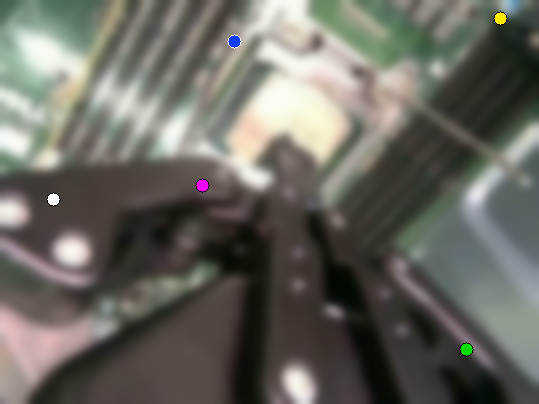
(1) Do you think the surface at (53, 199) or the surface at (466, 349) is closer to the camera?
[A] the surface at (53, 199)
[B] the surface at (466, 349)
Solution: [A] the surface at (53, 199)
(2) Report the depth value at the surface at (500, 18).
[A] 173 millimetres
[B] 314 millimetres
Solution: [A] 173 millimetres
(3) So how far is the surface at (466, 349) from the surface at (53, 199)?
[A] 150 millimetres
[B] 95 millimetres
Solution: [B] 95 millimetres
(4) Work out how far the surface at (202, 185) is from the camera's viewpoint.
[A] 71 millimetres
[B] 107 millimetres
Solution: [B] 107 millimetres
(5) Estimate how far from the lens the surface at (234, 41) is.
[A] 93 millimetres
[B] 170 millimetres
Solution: [B] 170 millimetres
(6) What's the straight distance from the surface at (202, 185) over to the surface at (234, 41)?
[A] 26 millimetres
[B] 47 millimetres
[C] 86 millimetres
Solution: [C] 86 millimetres
